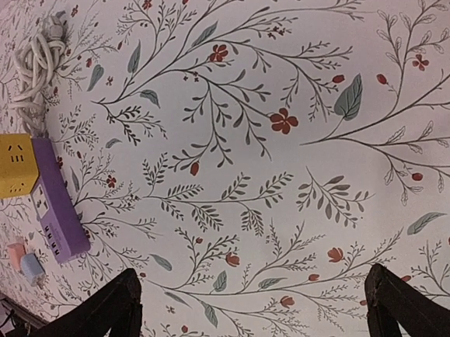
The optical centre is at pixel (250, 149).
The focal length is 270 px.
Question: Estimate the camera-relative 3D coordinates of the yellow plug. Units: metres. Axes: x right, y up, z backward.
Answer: (-0.253, -0.027, -0.214)

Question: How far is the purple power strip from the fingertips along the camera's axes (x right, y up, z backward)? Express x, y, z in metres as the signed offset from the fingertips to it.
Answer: (-0.203, -0.050, -0.141)

